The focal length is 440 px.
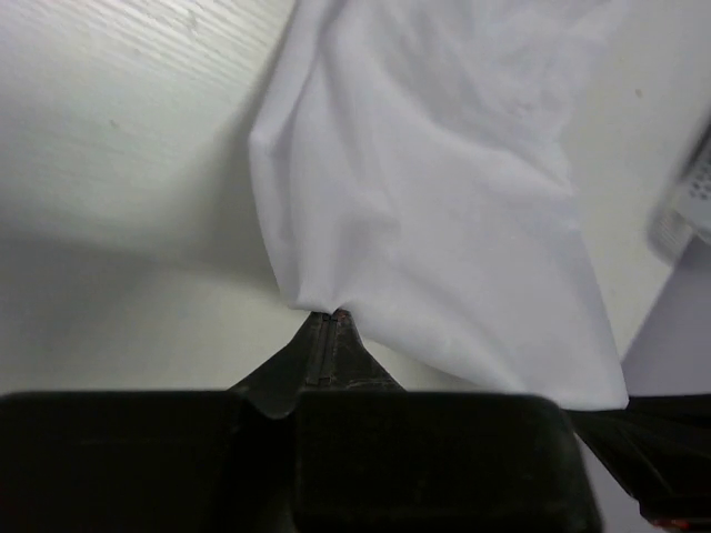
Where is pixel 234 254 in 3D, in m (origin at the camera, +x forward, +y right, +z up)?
(0.230, -0.059, 0.008)

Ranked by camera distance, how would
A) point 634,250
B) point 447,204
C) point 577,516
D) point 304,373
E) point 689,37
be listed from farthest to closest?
1. point 634,250
2. point 689,37
3. point 447,204
4. point 304,373
5. point 577,516

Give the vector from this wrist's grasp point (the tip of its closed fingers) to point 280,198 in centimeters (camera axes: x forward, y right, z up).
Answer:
(7.3, -2.9, 5.4)

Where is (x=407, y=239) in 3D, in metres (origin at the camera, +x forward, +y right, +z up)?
(0.260, 0.036, 0.019)

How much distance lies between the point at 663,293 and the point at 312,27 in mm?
752

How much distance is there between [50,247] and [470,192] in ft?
0.764

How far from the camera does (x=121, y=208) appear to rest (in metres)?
0.189

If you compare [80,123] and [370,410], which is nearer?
[370,410]

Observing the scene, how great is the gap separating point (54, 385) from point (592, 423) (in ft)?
0.950

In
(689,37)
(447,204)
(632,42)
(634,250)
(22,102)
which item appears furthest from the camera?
(634,250)

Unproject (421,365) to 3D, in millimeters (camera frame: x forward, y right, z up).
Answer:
(371, 63, -81)

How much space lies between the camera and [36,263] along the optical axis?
179 mm

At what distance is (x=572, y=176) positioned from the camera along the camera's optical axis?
0.394 meters

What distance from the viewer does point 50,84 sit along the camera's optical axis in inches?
6.24

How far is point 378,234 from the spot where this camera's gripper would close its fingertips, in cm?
10.8

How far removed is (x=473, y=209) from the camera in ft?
0.942

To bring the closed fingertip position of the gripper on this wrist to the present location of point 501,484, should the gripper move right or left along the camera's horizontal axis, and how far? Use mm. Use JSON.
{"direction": "right", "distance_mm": 16}

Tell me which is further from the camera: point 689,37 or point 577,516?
point 689,37

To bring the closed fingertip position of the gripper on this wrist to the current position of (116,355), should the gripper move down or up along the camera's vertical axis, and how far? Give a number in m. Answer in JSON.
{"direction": "down", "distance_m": 0.025}

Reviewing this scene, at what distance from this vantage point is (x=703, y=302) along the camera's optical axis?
26.97 inches

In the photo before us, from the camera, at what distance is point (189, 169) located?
199mm

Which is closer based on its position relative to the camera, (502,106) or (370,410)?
(370,410)

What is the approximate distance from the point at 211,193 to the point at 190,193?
10mm

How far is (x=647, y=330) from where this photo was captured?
0.731 metres

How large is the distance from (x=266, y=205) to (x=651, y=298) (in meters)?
0.695

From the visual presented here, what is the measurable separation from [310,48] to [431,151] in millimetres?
95

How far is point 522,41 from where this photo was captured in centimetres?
28.4
